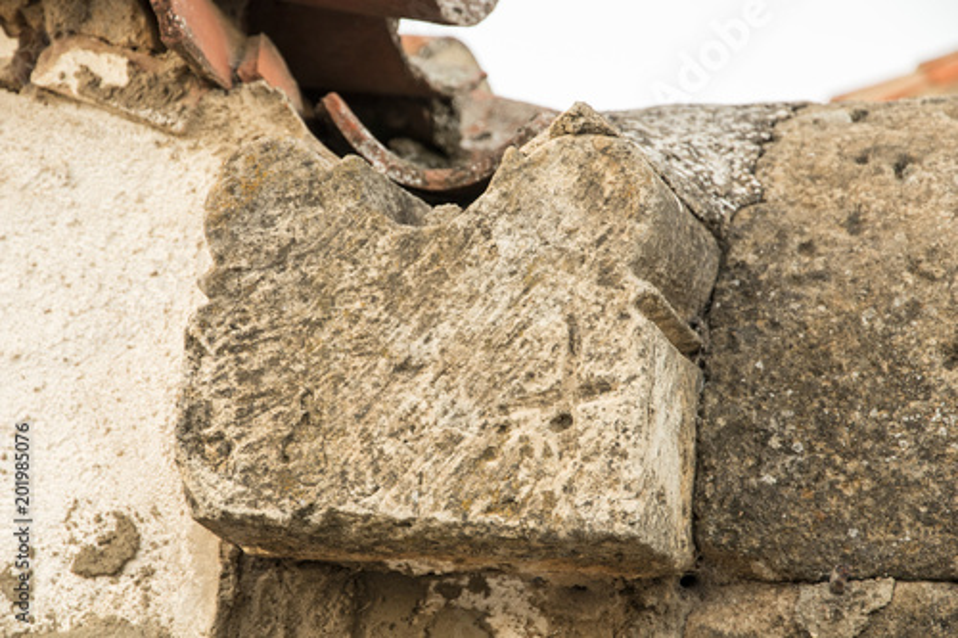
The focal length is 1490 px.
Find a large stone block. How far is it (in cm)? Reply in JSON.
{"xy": [447, 364], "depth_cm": 117.2}
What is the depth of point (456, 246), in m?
1.21
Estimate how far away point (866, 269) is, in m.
1.27
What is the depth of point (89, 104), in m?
1.43
